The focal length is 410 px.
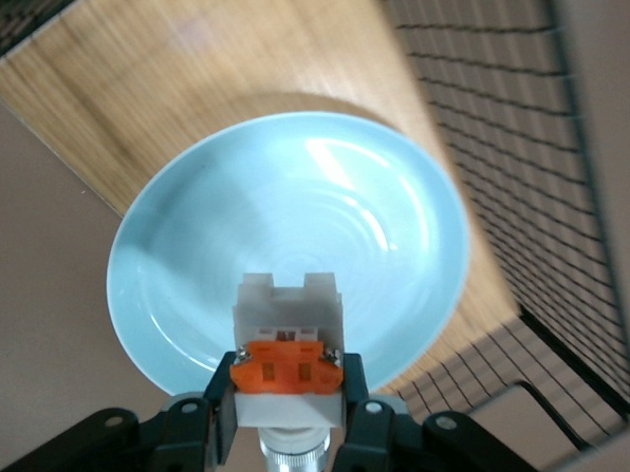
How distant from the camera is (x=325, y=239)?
215 millimetres

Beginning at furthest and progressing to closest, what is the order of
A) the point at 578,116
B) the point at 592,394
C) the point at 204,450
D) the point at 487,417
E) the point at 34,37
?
the point at 487,417 > the point at 592,394 > the point at 34,37 > the point at 578,116 > the point at 204,450

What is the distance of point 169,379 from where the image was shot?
0.721 ft

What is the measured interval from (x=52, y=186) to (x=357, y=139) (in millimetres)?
272

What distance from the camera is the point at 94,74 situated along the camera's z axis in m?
0.163

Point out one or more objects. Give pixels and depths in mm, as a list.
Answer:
- plate (325, 221): 210 mm
- button (290, 364): 132 mm

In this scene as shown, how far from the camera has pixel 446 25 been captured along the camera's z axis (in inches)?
5.68

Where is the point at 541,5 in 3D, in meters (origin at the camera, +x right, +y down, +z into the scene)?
(0.057, -0.058, 0.102)

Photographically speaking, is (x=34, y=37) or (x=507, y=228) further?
(x=507, y=228)

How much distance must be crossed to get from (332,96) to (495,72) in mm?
75

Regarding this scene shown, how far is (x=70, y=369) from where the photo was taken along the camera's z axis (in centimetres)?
41.2

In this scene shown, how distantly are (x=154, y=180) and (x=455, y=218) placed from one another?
144 mm

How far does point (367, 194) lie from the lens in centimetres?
20.5

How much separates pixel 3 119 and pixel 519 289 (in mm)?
381

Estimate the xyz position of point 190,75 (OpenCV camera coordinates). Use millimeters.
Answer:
(-52, -67, 171)

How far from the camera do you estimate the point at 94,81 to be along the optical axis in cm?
16.4

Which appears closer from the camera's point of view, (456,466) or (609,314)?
(456,466)

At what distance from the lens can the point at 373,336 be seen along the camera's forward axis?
0.248 m
